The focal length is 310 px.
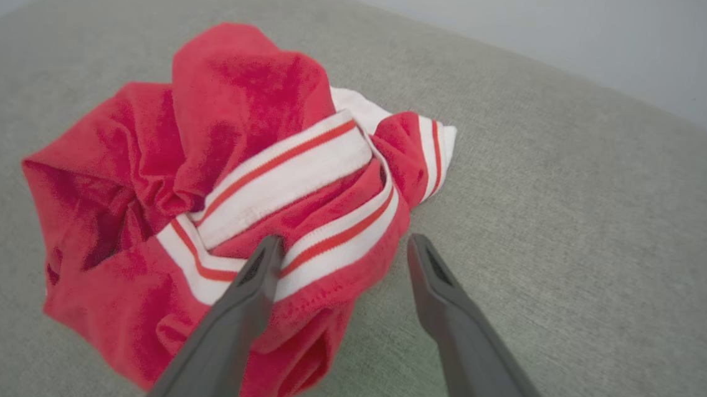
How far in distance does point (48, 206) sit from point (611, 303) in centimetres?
27.4

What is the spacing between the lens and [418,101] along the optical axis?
241 mm

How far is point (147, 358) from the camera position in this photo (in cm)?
10.1

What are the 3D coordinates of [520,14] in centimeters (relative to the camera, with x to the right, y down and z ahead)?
(23.1, -25.6, 44.2)

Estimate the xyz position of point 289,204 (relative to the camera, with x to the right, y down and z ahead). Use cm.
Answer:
(-2.3, 0.2, 11.0)

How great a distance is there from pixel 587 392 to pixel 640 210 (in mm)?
123

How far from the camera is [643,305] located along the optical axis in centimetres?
15.7

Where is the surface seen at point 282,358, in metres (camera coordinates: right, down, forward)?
(-0.025, 0.056, 0.103)

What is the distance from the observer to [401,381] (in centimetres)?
13.6

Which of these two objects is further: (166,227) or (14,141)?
(14,141)

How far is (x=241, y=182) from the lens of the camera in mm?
112

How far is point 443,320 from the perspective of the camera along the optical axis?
76 millimetres

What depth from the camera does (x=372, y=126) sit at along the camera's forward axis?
0.198 m

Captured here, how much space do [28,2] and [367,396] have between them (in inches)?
23.23

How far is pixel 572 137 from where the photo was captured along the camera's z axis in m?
0.229

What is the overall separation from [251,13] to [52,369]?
0.339 meters

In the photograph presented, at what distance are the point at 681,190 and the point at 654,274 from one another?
83mm

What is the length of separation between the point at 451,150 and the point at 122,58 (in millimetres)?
294

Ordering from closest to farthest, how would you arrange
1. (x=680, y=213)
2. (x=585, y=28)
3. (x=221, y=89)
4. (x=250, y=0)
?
1. (x=221, y=89)
2. (x=680, y=213)
3. (x=250, y=0)
4. (x=585, y=28)

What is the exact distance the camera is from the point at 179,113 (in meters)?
0.124

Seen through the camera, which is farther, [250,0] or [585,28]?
[585,28]

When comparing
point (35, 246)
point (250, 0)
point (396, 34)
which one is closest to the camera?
point (35, 246)

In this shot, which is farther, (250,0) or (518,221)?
(250,0)
